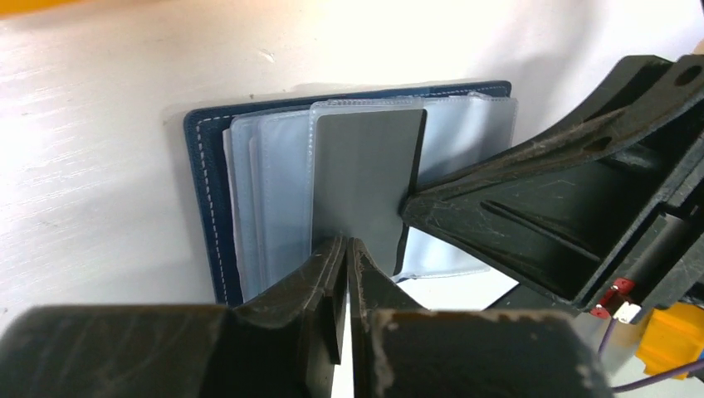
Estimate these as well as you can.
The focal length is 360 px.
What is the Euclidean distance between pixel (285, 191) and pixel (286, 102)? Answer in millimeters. 32 millimeters
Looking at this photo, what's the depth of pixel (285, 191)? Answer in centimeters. 13.3 centimeters
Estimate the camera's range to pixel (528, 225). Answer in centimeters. 14.8 centimeters
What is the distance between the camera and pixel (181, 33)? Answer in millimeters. 101 millimeters
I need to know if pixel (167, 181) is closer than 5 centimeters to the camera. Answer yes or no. no
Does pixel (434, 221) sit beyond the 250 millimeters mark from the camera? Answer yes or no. no
